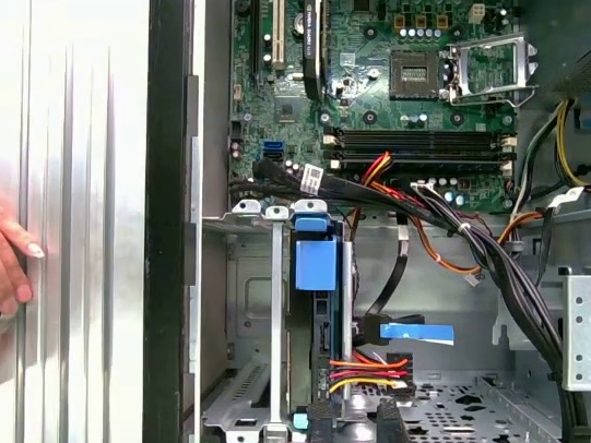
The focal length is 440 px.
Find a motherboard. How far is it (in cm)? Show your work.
Pixel: (350, 72)
Opposite edges: (232, 98), (505, 98)
Apparent size = 505 - 232 = 273 px
Real size ≈ 23.2 cm
Distance from the camera = focal length * real size / apparent size = 440 * 23.2 / 273 = 37.4 cm
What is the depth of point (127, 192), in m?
0.389
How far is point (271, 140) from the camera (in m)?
0.371
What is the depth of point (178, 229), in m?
0.214
